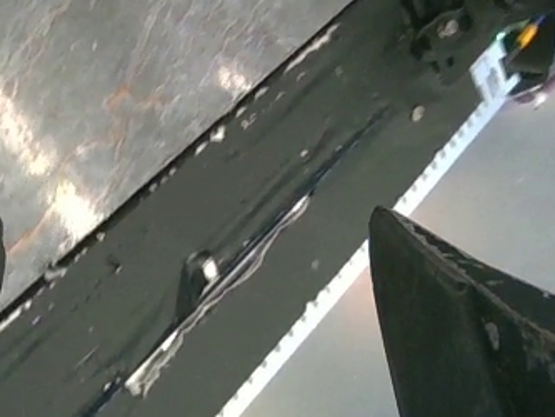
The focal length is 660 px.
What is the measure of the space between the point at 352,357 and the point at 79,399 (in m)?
0.170

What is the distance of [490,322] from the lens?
96 mm

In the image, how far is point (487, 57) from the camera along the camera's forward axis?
17.41 inches

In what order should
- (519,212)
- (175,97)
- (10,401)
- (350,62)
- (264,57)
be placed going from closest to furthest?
1. (10,401)
2. (175,97)
3. (264,57)
4. (350,62)
5. (519,212)

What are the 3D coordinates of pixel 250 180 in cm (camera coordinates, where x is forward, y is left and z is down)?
(32.5, 1.4, -1.4)

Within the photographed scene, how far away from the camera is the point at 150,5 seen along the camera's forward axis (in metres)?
0.274

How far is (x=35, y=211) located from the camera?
25.5 cm

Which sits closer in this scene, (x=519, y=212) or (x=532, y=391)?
(x=532, y=391)

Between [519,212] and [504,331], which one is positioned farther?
[519,212]

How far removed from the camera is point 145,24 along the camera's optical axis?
0.273m

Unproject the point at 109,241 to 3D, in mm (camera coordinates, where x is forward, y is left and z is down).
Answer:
(278, 73, 14)

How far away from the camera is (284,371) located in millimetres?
358

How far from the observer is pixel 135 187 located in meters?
0.284

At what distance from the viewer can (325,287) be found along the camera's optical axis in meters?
0.369

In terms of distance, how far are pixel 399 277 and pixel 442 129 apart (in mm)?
302

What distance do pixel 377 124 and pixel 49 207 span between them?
0.643 ft

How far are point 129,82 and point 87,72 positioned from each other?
20 mm

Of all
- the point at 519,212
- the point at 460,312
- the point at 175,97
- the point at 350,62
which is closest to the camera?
the point at 460,312

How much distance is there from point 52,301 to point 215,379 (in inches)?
3.87

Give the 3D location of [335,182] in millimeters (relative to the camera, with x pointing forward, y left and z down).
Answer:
(363, -31, -15)

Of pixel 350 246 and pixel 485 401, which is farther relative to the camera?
pixel 350 246

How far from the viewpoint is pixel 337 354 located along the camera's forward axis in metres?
0.384

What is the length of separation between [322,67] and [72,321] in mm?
180
